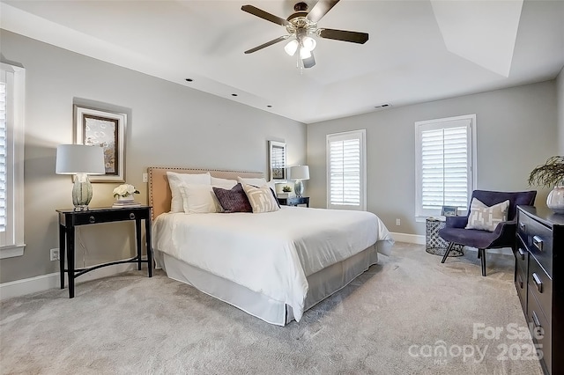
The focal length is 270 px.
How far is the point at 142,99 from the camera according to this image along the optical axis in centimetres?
352

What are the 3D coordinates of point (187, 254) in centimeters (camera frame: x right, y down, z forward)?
(-96, 68, 271)

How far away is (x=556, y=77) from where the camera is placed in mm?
3559

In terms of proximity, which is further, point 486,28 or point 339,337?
point 486,28

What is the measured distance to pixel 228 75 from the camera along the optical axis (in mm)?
3713

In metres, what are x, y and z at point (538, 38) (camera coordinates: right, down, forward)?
(2.52, -1.47, 2.65)

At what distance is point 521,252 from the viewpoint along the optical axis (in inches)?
89.0

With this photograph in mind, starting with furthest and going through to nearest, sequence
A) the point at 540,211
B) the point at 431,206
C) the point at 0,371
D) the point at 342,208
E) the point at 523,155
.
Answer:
the point at 342,208 > the point at 431,206 > the point at 523,155 > the point at 540,211 > the point at 0,371

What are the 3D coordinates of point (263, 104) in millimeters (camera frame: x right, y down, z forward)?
(-322, -1486, 4797)

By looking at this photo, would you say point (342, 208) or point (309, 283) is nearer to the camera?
point (309, 283)

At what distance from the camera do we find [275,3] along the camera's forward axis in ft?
8.08

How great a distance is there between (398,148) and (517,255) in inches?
111

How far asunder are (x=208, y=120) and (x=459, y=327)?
398 centimetres

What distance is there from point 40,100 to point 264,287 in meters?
2.94

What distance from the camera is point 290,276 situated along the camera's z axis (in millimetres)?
1911

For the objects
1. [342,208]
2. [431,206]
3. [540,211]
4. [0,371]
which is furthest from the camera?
[342,208]

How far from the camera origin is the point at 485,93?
413cm

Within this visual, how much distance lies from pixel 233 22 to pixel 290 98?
1.98 metres

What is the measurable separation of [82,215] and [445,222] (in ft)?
15.0

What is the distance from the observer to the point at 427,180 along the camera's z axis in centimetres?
462

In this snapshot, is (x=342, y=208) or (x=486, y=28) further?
(x=342, y=208)

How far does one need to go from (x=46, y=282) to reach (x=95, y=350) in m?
1.59

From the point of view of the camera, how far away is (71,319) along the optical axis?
2.13 m
